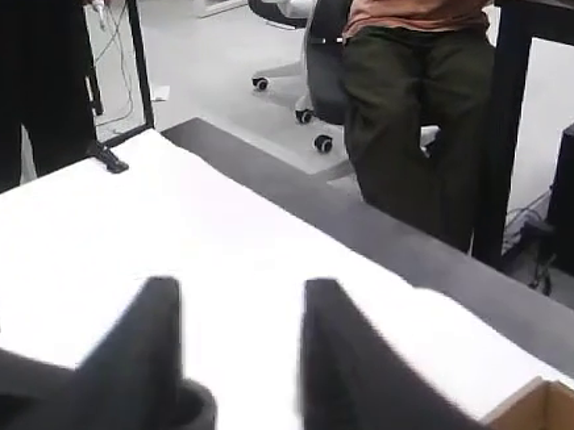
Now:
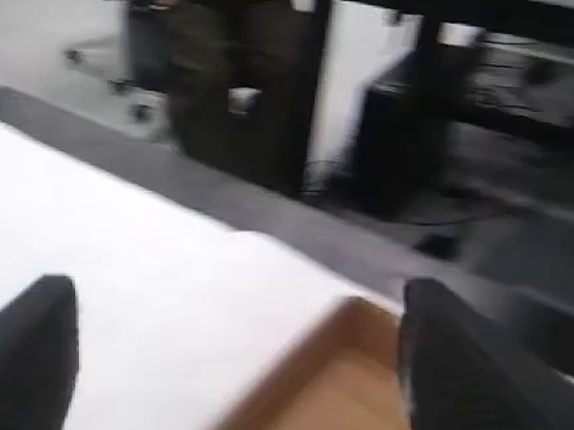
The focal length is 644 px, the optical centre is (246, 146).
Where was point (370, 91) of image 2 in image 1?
[567, 135]
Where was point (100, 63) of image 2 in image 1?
[283, 92]
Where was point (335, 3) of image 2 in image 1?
[532, 41]
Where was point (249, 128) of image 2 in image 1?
[427, 166]
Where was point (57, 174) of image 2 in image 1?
[241, 209]
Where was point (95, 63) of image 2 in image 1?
[278, 92]
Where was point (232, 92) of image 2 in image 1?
[411, 129]
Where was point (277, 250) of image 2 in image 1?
[460, 314]
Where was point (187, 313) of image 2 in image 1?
hidden
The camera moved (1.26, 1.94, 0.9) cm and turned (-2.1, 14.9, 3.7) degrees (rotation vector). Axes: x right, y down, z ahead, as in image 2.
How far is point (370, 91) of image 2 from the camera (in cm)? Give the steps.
Same point in image 1: (567, 135)
Lens distortion: small
Without the rotation = (567, 135) rotated by (2.1, -14.9, -3.7) degrees = (377, 99)
Shift in y = 99 - 91 = 8 px, too small to triangulate
Depth ≈ 156.4 cm
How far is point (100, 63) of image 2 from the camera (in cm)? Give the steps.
Same point in image 1: (283, 92)
Lens distortion: small
Without the rotation = (283, 92) rotated by (2.1, -14.9, -3.7) degrees = (109, 70)
Shift in x = 109 - 100 = 9 px, too small to triangulate
Depth ≈ 246.1 cm
